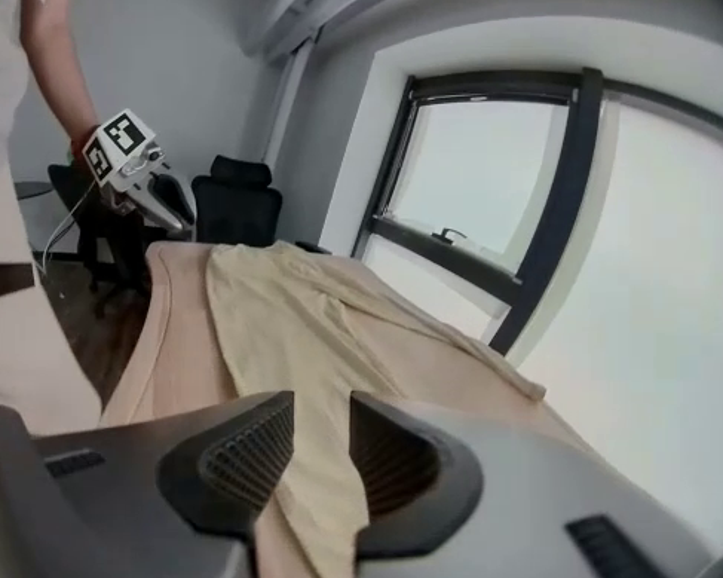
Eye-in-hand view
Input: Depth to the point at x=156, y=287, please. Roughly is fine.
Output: 33 centimetres
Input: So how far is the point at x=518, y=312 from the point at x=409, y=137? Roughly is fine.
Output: 104 centimetres
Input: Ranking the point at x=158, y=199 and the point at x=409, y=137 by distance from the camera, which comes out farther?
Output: The point at x=409, y=137
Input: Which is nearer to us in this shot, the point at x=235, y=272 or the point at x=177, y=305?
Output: The point at x=177, y=305
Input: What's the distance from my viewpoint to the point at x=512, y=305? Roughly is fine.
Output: 77 centimetres
